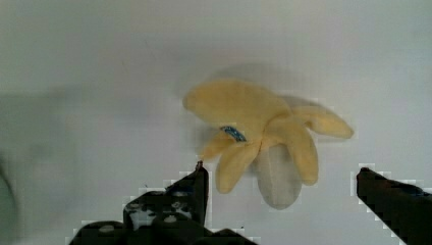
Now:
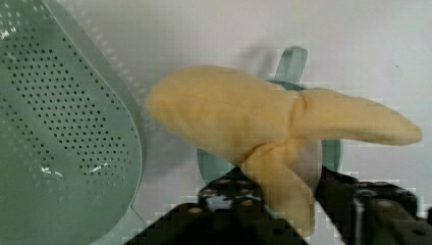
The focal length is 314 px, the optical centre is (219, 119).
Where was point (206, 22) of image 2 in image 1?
out of view
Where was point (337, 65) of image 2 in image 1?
out of view
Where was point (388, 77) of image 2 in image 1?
out of view
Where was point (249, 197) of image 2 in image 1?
on the gripper
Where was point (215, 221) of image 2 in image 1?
on the gripper
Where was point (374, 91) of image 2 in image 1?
out of view
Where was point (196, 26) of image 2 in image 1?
out of view
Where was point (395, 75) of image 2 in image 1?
out of view
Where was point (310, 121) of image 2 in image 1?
moved
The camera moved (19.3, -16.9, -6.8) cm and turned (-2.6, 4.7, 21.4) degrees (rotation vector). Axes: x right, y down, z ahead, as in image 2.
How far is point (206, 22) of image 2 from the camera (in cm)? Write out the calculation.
Same point in image 1: out of view, so can't triangulate
Estimated depth ≈ 31.1 cm
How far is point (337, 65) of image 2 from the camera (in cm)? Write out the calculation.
Same point in image 1: out of view, so can't triangulate
Estimated depth ≈ 31.5 cm
